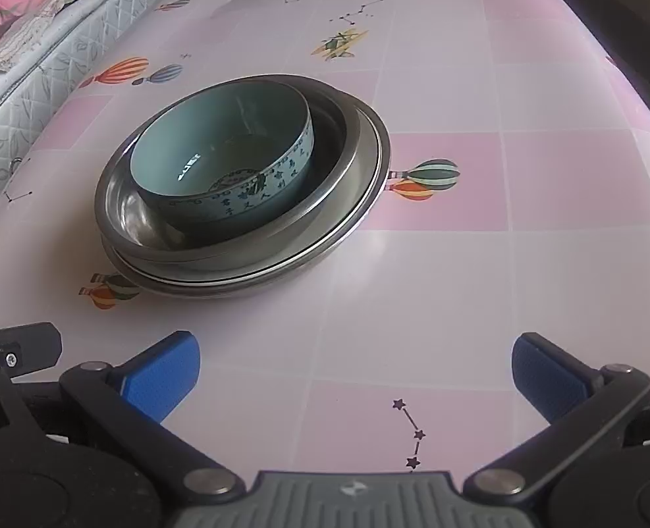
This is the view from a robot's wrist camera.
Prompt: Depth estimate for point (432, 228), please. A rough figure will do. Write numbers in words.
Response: two hundred ninety-three millimetres

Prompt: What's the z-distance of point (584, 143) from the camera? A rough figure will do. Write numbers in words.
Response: three hundred ten millimetres

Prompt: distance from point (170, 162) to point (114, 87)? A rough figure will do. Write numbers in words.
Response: two hundred ninety-two millimetres

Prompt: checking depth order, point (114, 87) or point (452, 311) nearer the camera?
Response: point (452, 311)

